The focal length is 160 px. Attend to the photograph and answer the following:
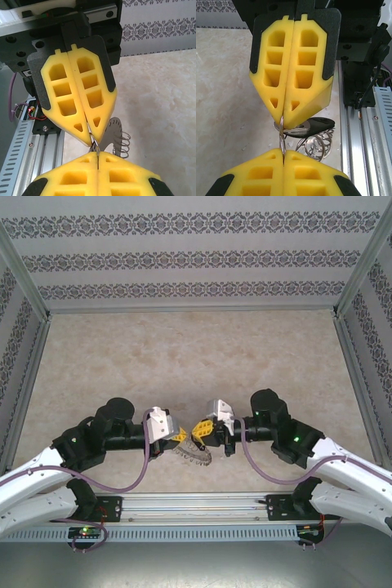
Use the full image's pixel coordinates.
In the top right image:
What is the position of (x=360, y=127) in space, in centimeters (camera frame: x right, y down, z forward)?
(14.6, 6.4, 36.2)

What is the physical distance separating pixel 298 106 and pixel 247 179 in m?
0.045

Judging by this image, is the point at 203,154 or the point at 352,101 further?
the point at 352,101

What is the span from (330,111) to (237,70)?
0.302 meters

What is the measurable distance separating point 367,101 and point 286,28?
1.158ft

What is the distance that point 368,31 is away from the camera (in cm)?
12.1

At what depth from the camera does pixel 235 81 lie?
17.92 inches

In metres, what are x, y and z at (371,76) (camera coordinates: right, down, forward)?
(0.210, -0.057, 0.450)

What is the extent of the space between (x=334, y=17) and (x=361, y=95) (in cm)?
34.4

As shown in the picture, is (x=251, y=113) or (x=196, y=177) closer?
(x=196, y=177)

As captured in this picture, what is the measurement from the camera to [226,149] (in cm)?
32.4

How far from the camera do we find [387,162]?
30.8 centimetres

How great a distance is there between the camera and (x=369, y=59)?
0.351 meters

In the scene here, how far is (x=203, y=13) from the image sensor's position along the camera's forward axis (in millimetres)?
693

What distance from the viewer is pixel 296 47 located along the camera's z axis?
9.2 centimetres

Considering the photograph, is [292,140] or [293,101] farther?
[292,140]

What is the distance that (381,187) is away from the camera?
0.924 ft

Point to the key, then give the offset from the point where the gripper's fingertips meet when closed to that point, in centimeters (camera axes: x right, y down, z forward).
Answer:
(312, 124), offset (1.9, -1.5, 2.6)
